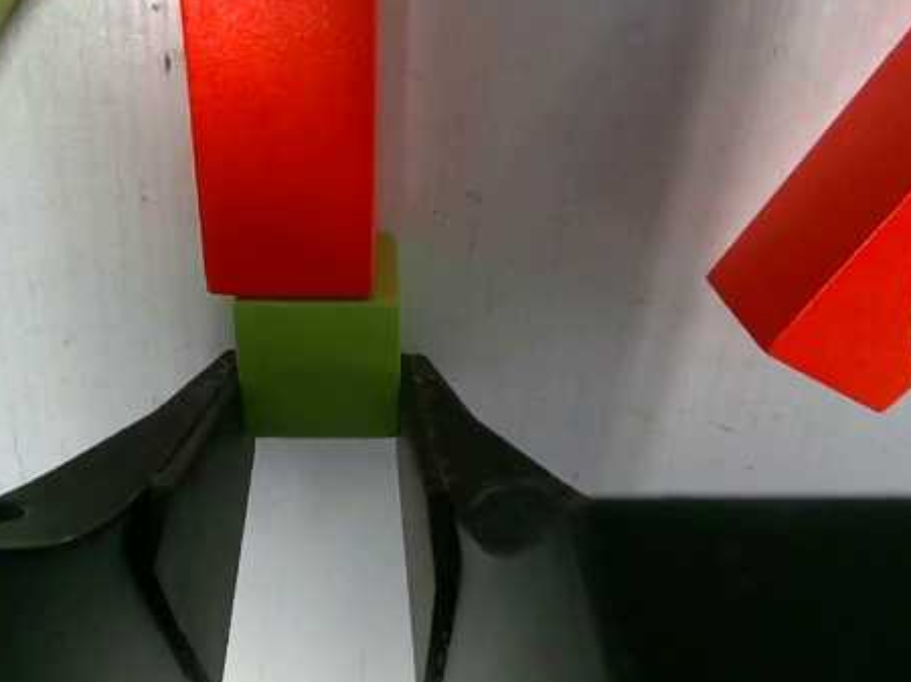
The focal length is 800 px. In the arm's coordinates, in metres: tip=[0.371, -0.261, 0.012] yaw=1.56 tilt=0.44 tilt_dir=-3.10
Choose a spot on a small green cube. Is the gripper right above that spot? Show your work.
Small green cube: at (316, 361)
Spot straight below the gripper: (324, 372)
Error right in the picture ≈ 0.000 m
Error up in the picture ≈ 0.016 m
Picture right, in the arm's axes = (cos(yaw), sin(yaw)) = (cos(1.56), sin(1.56)) = (0.011, 1.000)
Picture up, in the arm's axes = (-sin(yaw), cos(yaw)) = (-1.000, 0.011)
Move = error right · picture right + error up · picture up = 0.000 · (0.011, 1.000) + 0.016 · (-1.000, 0.011) = (-0.016, 0.000) m
Target = tip + move = (0.371, -0.261) + (-0.016, 0.000) = (0.355, -0.261) m
Distance to move = √((-0.016)² + 0.000²) = 0.016 m
Lined up (within 0.02 m)? 0.016 < 0.02, so yes
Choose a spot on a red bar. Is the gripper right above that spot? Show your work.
Red bar: at (276, 1)
Spot straight below the gripper: (324, 372)
Error right in the picture ≈ -0.004 m
Error up in the picture ≈ 0.069 m
Picture right, in the arm's axes = (cos(yaw), sin(yaw)) = (cos(1.56), sin(1.56)) = (0.011, 1.000)
Picture up, in the arm's axes = (-sin(yaw), cos(yaw)) = (-1.000, 0.011)
Move = error right · picture right + error up · picture up = -0.004 · (0.011, 1.000) + 0.069 · (-1.000, 0.011) = (-0.069, -0.003) m
Target = tip + move = (0.371, -0.261) + (-0.069, -0.003) = (0.302, -0.264) m
Distance to move = √((-0.069)² + (-0.003)²) = 0.069 m
Lined up (within 0.02 m)? 0.069 ≥ 0.02, so no
